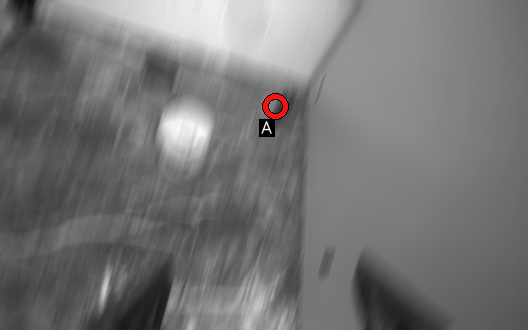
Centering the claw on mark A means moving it 3.8 centimeters right and 1.2 centimeters up.
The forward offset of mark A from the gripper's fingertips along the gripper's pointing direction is 37.2 centimeters.
